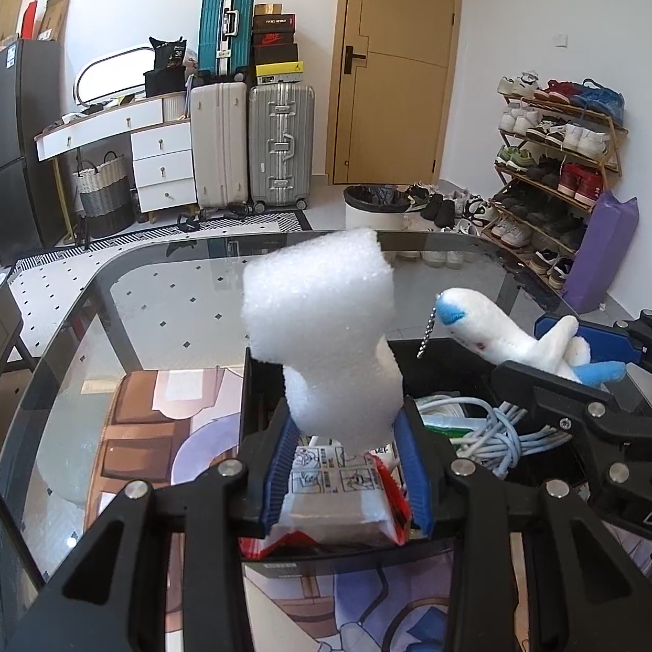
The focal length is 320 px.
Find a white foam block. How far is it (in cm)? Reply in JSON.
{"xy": [319, 299], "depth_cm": 7.3}
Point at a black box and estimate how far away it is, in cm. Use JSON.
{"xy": [264, 53], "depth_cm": 122.5}
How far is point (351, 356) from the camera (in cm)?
8.5
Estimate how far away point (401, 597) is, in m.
0.132
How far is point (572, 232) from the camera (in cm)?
119.1
